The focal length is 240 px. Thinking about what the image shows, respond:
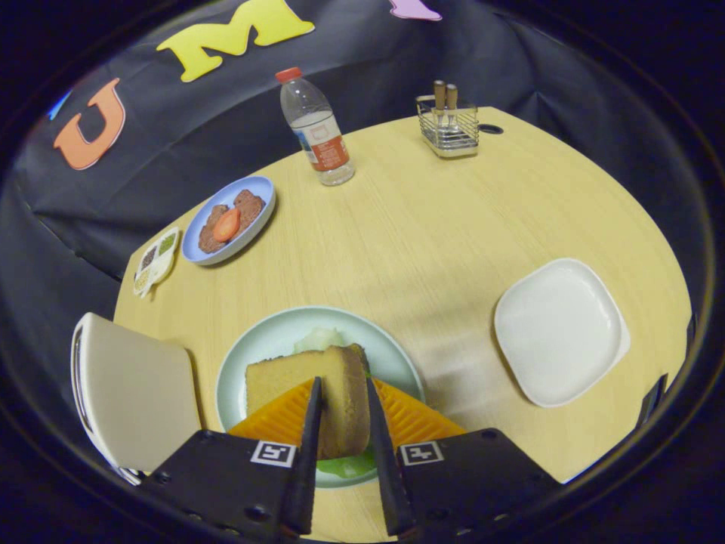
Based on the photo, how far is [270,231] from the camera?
1.135 feet

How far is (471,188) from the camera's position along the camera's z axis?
0.972 ft

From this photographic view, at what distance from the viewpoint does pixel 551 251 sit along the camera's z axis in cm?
21.2

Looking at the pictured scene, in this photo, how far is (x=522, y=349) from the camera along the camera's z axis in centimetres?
16.6

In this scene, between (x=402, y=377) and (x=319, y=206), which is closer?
(x=402, y=377)

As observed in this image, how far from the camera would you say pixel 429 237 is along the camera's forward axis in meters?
0.267

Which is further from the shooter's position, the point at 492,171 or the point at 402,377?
the point at 492,171

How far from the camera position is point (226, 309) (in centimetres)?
27.9

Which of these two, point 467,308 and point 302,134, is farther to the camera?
point 302,134

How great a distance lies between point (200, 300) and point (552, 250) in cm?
47.6

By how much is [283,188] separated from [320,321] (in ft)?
1.042

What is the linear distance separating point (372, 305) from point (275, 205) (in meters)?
0.274

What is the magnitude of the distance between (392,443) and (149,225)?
0.871 metres

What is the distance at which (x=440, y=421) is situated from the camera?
8.4 cm

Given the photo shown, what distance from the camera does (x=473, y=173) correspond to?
0.312 m

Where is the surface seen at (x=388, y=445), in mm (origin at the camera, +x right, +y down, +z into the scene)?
(11, 74, 68)

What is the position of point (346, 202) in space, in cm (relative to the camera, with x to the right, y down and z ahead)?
(-2.2, -11.4, 33.8)

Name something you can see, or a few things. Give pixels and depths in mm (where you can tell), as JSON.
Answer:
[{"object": "white square tray", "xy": [559, 333]}, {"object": "small divided dish", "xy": [155, 260], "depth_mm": 383}, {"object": "wire utensil holder", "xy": [448, 125]}, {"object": "blue plate", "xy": [261, 204], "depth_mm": 364}, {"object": "pale green round plate", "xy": [257, 348], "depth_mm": 215}, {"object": "wooden bench", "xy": [430, 235], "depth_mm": 268}]
